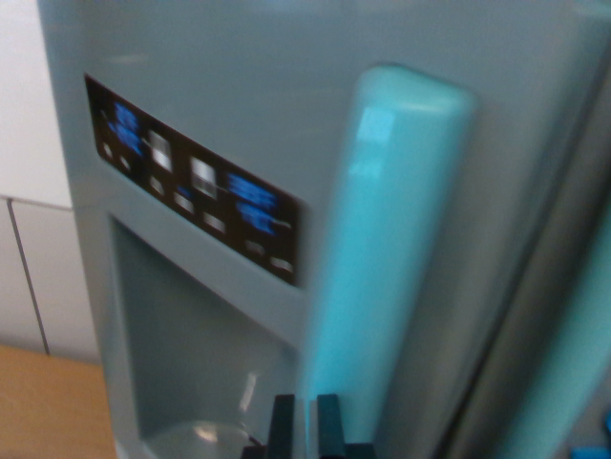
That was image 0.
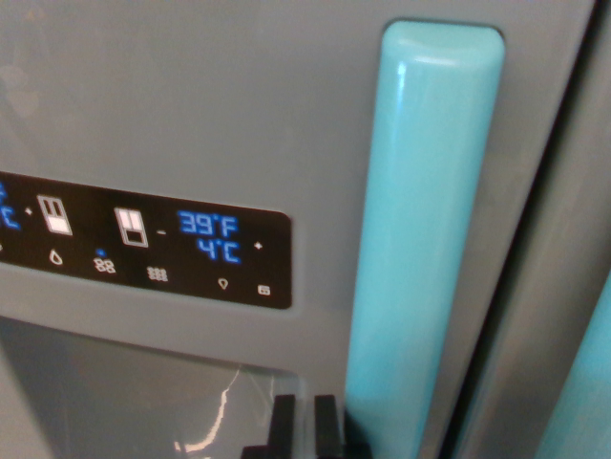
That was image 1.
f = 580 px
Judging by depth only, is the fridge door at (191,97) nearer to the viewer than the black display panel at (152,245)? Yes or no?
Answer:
yes
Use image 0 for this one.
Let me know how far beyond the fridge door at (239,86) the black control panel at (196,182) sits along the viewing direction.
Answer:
~28 millimetres
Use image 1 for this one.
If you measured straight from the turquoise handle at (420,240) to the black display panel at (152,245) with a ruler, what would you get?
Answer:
~82 millimetres
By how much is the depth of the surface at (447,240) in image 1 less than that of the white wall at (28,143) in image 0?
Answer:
347 millimetres
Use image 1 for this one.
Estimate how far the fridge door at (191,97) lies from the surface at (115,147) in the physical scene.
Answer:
~27 millimetres
